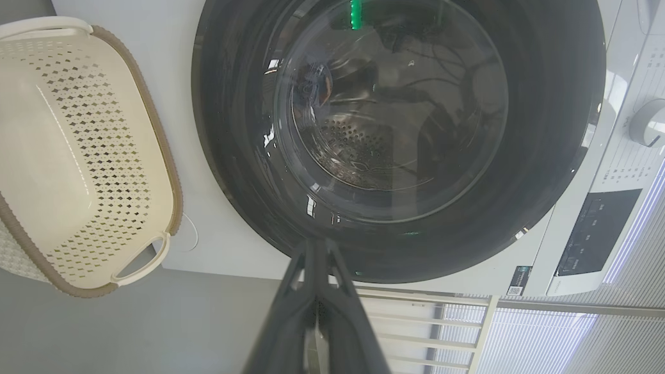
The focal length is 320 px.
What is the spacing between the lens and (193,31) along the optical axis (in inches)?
13.83

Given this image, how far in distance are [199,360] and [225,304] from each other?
0.515 ft

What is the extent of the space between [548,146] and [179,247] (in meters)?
0.557

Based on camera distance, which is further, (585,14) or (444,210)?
(444,210)

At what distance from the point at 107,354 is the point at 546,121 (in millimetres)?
686

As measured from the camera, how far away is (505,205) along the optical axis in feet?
1.236

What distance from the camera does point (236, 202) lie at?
0.415 meters

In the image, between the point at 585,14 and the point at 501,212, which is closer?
the point at 585,14

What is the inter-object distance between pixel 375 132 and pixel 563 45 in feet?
0.663

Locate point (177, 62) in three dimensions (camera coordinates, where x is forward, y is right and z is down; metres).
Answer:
(0.373, -0.188, -0.151)

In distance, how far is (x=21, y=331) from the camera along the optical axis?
1.131ft

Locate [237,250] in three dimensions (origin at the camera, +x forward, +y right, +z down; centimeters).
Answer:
(51.7, -15.9, 10.7)

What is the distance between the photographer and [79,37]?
0.297 m

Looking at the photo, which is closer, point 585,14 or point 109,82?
point 585,14

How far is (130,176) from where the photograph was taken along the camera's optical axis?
1.448ft

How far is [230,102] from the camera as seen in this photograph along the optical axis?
0.358 m

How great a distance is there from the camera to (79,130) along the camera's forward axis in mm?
408

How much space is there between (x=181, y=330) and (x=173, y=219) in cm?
36.0

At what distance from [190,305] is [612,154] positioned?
2.617 feet

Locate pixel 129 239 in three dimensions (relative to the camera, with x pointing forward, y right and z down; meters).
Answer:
(0.418, -0.281, 0.074)

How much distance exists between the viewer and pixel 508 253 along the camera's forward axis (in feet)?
1.458
